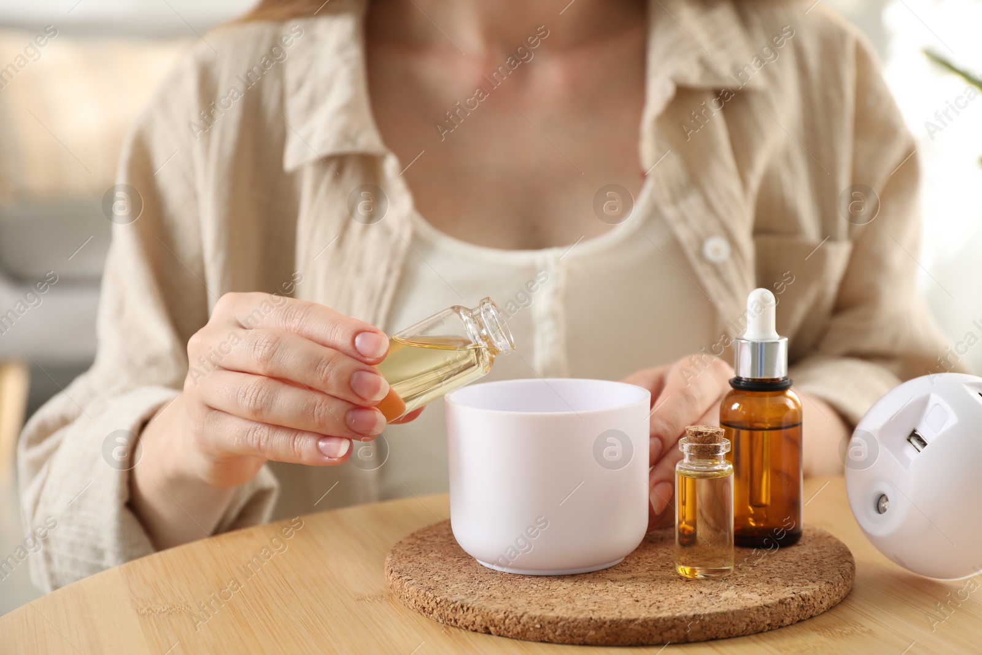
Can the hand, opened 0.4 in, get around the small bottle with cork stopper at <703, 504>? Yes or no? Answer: no
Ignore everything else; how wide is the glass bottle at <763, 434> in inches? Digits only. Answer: 1.2
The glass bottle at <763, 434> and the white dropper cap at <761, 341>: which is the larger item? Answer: glass bottle
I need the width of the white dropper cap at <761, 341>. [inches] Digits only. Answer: 0.8
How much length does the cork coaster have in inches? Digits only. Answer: 6.8
